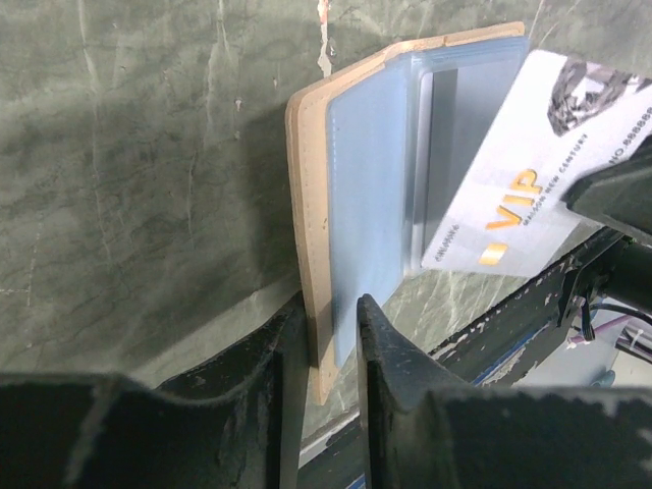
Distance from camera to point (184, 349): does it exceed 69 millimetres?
yes
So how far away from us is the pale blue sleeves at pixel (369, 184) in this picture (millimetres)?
about 148 millimetres
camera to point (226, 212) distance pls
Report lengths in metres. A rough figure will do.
about 0.14 metres
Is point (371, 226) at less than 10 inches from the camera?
yes
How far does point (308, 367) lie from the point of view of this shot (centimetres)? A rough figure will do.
about 15 centimetres
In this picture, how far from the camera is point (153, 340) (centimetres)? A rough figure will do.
about 14 centimetres
